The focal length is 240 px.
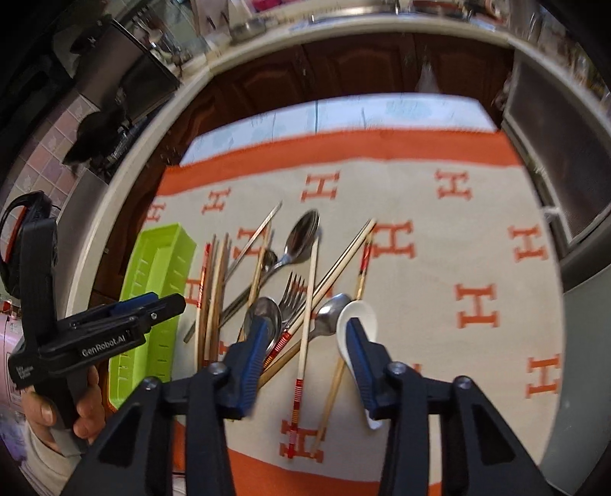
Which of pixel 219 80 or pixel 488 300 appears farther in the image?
pixel 219 80

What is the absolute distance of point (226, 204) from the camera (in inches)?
13.36

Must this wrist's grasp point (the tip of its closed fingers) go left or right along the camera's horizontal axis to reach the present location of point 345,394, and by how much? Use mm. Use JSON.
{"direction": "right", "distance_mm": 35}

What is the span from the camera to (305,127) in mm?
370

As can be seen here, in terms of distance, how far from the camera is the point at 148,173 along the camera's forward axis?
1.529ft

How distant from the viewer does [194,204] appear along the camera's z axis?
370mm

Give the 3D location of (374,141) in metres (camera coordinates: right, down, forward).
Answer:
(0.100, -0.178, 0.300)

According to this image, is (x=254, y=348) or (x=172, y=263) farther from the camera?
(x=172, y=263)

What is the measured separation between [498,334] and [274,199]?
0.316 metres

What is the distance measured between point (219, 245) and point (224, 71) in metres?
0.758

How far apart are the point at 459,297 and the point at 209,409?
22.6cm

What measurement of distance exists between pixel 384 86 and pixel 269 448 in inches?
38.69

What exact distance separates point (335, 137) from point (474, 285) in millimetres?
285

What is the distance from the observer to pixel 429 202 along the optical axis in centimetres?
24.0

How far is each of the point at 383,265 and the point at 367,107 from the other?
1.034 feet

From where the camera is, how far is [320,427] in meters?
0.184

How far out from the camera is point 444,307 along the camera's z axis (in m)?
0.195

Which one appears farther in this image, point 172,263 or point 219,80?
point 219,80

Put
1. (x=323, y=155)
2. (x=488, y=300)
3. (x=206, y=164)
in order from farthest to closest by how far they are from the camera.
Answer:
(x=206, y=164), (x=323, y=155), (x=488, y=300)

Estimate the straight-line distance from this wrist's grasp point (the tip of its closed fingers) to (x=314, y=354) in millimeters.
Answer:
103

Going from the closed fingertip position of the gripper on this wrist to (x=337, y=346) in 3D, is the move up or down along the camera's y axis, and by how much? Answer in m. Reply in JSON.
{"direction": "down", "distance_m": 0.044}

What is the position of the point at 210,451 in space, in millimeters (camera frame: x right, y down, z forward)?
(-25, 48, 41)

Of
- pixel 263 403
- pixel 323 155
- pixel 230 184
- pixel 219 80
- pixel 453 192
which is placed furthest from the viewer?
pixel 219 80

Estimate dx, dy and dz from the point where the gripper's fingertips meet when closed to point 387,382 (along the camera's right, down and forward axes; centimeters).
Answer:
(2.8, 0.7, -5.5)

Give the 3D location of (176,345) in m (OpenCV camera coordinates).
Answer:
(-0.178, 0.114, 0.272)

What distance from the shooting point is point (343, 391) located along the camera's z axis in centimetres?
19.4

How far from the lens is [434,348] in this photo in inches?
7.22
